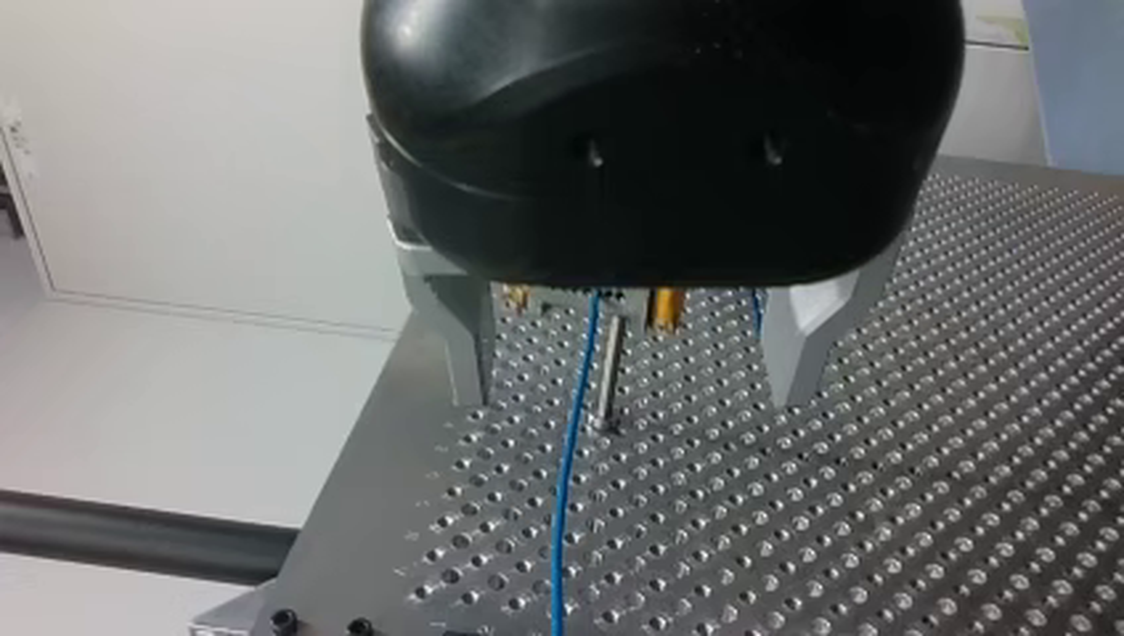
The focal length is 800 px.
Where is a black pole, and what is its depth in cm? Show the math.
Pixel: (56, 528)
Opposite edges: (140, 571), (148, 510)
Size in pixels = √((148 - 140)² + (571 - 510)²) = 62 px
Actual size ≈ 2.9 cm
Distance = focal length · actual size / size in pixels = 800 · 2.9 / 62 = 37.4 cm
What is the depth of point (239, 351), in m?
1.650
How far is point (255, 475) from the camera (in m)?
1.374
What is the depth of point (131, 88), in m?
1.439
